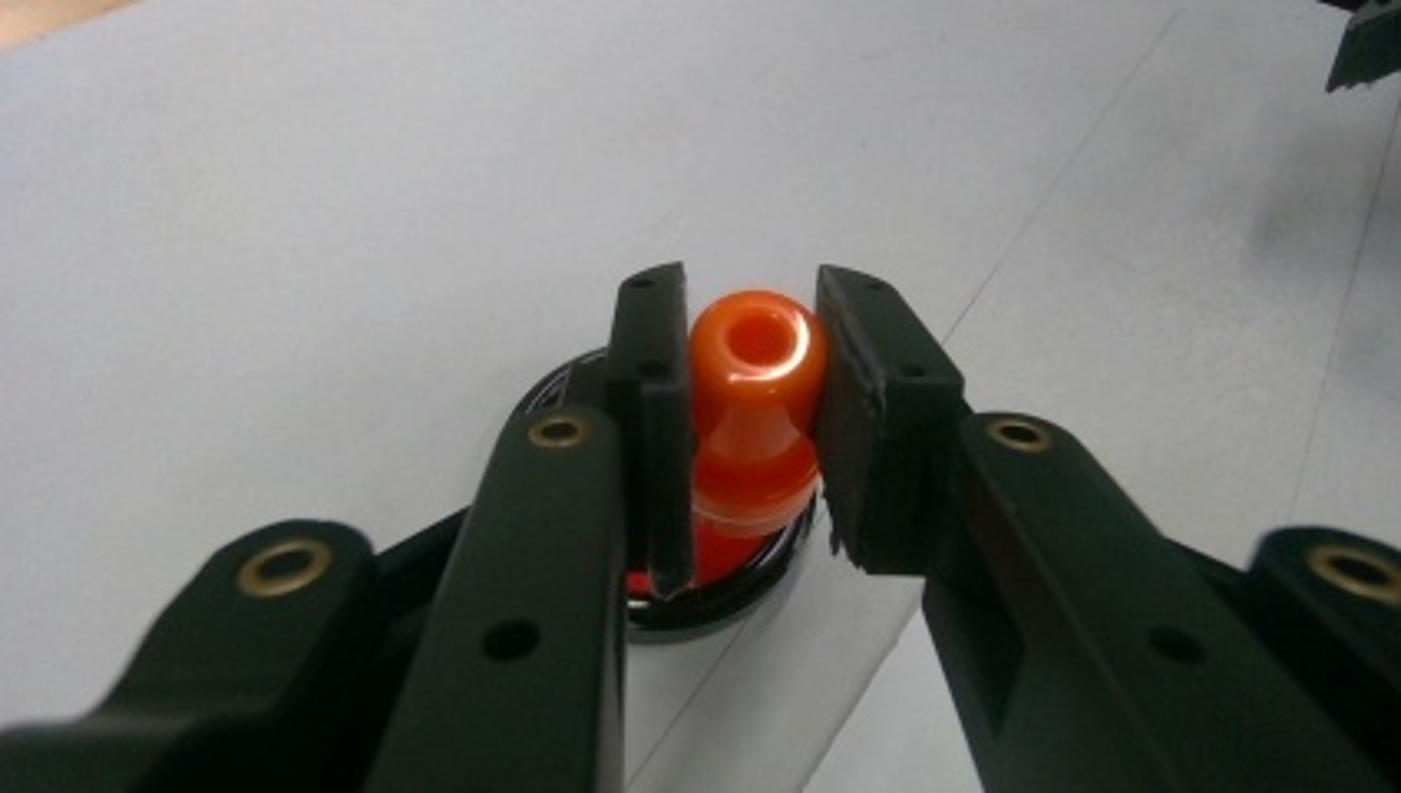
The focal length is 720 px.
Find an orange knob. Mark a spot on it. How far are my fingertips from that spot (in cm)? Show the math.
Where the fingertips would meet: pixel (732, 365), depth: about 10.8 cm
Orange knob: pixel (755, 335), depth: about 10.4 cm
Forward = object depth - fingertip depth = 10.4 - 10.8 = -0.4 cm
Right of the fingertips: about 0.3 cm
Down from the fingertips: about -0.4 cm
Total distance = sqrt(forward^2 + right^2 + down^2) = sqrt((-0.4)^2 + 0.3^2 + (-0.4)^2) = 0.6 cm
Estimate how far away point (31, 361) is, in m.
0.168
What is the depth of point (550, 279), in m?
0.197
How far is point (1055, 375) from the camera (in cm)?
19.3
